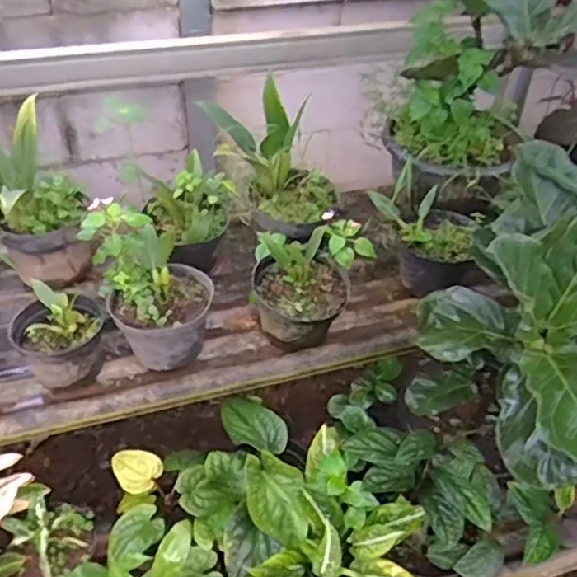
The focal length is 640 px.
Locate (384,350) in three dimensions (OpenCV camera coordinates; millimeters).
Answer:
(181, 117, 1203)

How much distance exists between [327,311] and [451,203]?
0.44m

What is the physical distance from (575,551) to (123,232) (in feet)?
3.41

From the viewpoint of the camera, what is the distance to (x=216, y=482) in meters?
1.09

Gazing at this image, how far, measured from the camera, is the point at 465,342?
3.072 feet

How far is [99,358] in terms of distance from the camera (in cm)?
108.9

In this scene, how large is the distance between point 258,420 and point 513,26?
0.90 metres

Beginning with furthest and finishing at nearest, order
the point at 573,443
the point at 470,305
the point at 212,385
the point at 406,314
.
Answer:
the point at 406,314 > the point at 212,385 > the point at 470,305 > the point at 573,443

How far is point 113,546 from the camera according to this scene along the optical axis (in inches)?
41.79

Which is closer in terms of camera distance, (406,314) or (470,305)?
(470,305)

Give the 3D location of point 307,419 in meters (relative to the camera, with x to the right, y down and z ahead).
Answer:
(0.058, 0.395, 1.934)

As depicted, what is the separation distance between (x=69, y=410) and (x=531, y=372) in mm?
721

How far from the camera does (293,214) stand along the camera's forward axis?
1.28m

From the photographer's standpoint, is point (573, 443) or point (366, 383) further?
point (366, 383)

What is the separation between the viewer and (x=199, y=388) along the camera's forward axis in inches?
44.16

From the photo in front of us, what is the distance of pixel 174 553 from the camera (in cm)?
92.7

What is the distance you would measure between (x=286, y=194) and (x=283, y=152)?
88 mm

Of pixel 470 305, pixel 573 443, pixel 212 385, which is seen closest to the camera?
pixel 573 443

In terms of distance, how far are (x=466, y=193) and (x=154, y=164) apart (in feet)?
3.11

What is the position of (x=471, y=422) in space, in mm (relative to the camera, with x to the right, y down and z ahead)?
(340, 249, 1193)

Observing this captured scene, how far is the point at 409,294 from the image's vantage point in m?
1.31

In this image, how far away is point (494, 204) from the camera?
1.36 metres

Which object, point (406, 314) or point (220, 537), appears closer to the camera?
point (220, 537)
